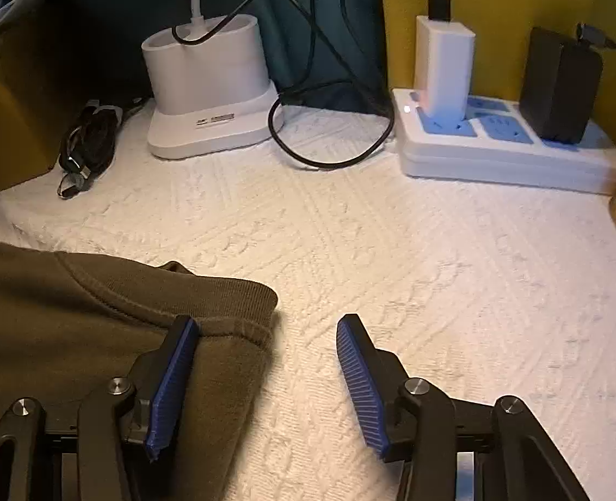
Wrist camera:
more distant of the olive sweatshirt at (54, 341) / the spot at (507, 252): The spot at (507, 252).
point-to-point distance the spot at (331, 141)–the olive sweatshirt at (54, 341): 8 in.
the spot at (256, 416) camera depth: 4 in.
Distance (the spot at (256, 416), the spot at (441, 58)): 8 in.
Euclidean the spot at (240, 465)–the spot at (449, 46): 8 in.
the spot at (331, 141) depth estimate: 8 in.
Distance (the spot at (507, 252), the spot at (72, 8)): 15 in.
the spot at (441, 58) camera range: 6 in.
